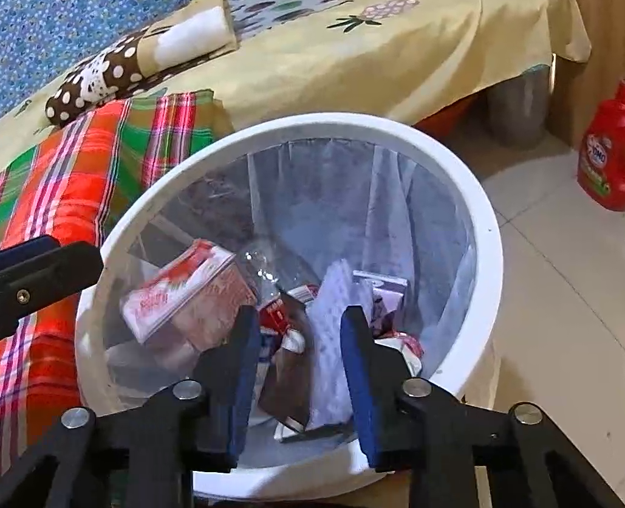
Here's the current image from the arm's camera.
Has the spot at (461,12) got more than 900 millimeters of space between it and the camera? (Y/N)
N.
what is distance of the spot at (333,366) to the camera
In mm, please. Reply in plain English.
The spot at (333,366) sits about 200 millimeters away.
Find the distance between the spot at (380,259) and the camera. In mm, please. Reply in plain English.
About 298 millimeters.
